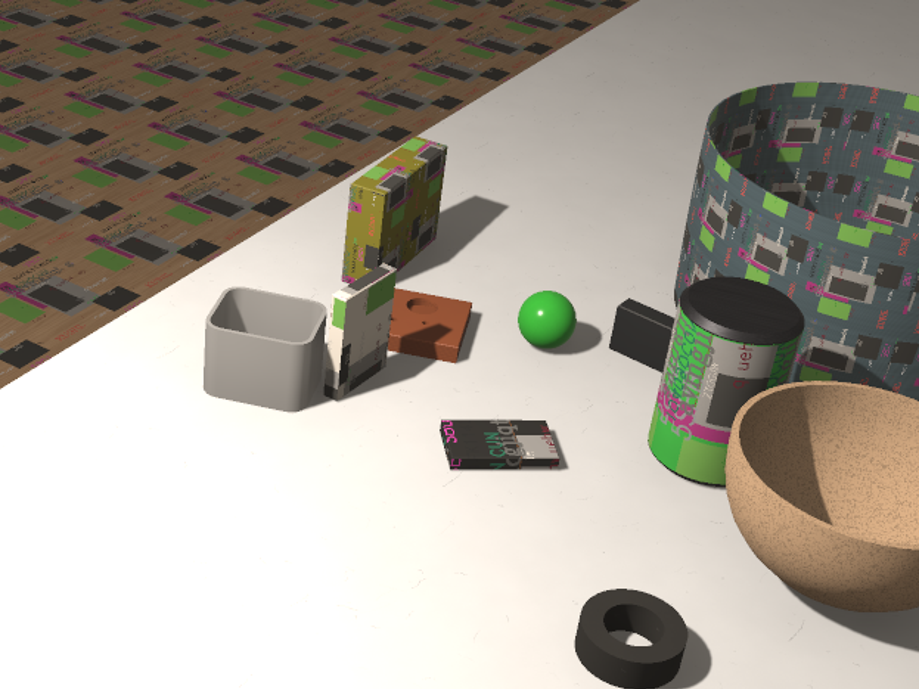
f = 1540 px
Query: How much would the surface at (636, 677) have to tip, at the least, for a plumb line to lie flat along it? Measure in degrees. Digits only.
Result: 0
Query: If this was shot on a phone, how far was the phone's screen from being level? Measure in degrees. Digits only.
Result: 58
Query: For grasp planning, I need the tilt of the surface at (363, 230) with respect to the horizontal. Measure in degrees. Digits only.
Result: 90
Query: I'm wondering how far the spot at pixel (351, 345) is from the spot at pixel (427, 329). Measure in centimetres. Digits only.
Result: 9
